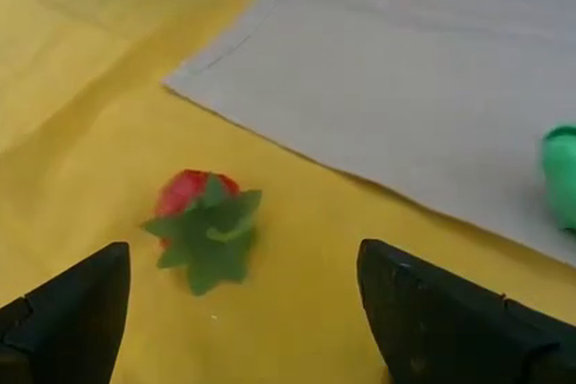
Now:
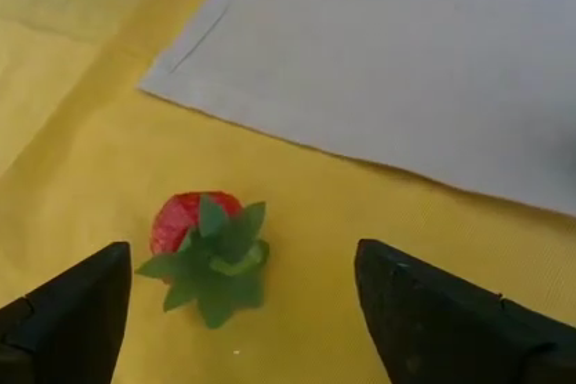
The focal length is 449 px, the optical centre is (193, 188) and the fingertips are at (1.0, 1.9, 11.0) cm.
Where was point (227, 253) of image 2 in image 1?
[222, 225]
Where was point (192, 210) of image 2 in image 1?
[199, 183]
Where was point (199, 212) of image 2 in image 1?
[205, 185]
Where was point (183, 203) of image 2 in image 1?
[191, 176]
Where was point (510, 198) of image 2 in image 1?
[468, 221]
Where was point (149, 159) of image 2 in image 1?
[163, 143]
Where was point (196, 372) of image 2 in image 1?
[180, 335]
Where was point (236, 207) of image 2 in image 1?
[236, 190]
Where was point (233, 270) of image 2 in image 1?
[226, 237]
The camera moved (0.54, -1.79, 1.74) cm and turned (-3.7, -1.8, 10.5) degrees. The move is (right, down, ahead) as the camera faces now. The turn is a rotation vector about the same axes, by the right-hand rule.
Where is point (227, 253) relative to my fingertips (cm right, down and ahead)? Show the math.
Match in image 1: (222, 225)
Lens distortion: small
Corrected for the turn = (222, 225) rotated by (3.7, 1.8, -10.5) degrees = (240, 189)
Parallax in y = 189 − 253 = -64 px
Pixels from centre = 189 − 188 = 1 px
Depth = (focal length × move down − pixels from centre × move ahead) / parallax = (449 × (-1.79) − 1 × 1.74) / (-64) = (-803.71 − 1.74) / (-64) = -805.45 / (-64) = 12.6 cm
Right of the camera = (x − centre x) × depth / focal length = (227 − 193) × 12.6 / 449 = 1.0 cm
Down from the camera = (y − centre y) × depth / focal length = (253 − 188) × 12.6 / 449 = 1.8 cm
From the fingertips = (right, down, depth) − fingertips = (1.0, 1.8, 12.6) − (1.0, 1.9, 11.0) = (0.0, -0.1, 1.6) cm
Would the fingertips close on that exact spot? no
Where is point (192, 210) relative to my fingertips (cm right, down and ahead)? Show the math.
Match in image 1: (199, 183)
Lens distortion: small
Corrected for the turn = (199, 183) rotated by (3.7, 1.8, -10.5) degrees = (209, 152)
Parallax in y = 152 − 210 = -58 px
Pixels from centre = 152 − 188 = -36 px
Depth = (focal length × move down − pixels from centre × move ahead) / parallax = (449 × (-1.79) − (-36) × 1.74) / (-58) = (-803.71 − (-62.64)) / (-58) = -741.07 / (-58) = 12.8 cm
Right of the camera = (x − centre x) × depth / focal length = (192 − 193) × 12.8 / 449 = 0.0 cm
Down from the camera = (y − centre y) × depth / focal length = (210 − 188) × 12.8 / 449 = 0.6 cm
From the fingertips = (right, down, depth) − fingertips = (0.0, 0.6, 12.8) − (1.0, 1.9, 11.0) = (-1.0, -1.3, 1.8) cm
Would the fingertips close on that exact spot? no
